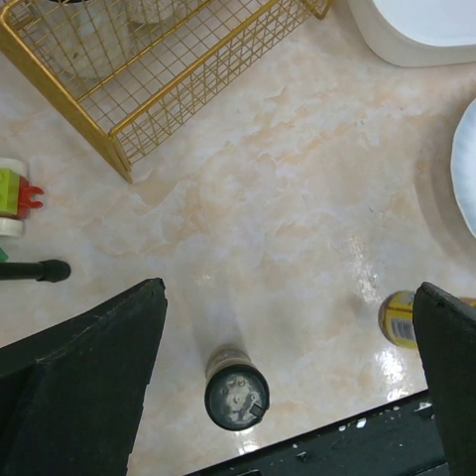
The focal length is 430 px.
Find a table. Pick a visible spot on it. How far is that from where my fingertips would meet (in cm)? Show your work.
Where the fingertips would meet: at (284, 293), depth ≈ 14.9 cm
Table: at (274, 189), depth ≈ 40.0 cm
Ahead = object depth − fingertip depth = 40.0 − 14.9 = 25.1 cm
Right of the fingertips ≈ -1.0 cm
Down from the fingertips ≈ -6.4 cm
Distance = √(ahead² + right² + down²) = √(25.1² + (-1.0)² + (-6.4)²) = 25.9 cm
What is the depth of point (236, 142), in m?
0.399
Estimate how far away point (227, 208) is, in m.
0.390
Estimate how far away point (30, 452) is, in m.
0.074
